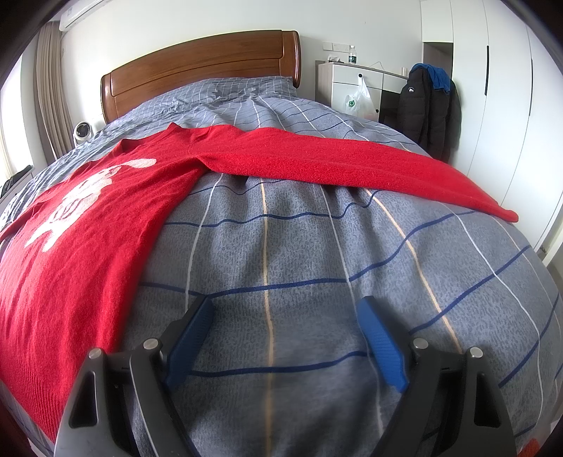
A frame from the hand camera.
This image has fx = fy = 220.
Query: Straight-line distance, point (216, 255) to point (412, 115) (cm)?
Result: roughly 168.0 cm
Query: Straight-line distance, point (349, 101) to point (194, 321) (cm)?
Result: roughly 147.8 cm
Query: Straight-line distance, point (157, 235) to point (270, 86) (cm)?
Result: roughly 139.9 cm
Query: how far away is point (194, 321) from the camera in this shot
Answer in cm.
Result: Approximately 8.2 cm.
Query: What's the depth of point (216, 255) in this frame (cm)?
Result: Point (216, 255) sits about 12.0 cm away.
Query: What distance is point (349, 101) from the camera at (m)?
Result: Close to 1.131 m.
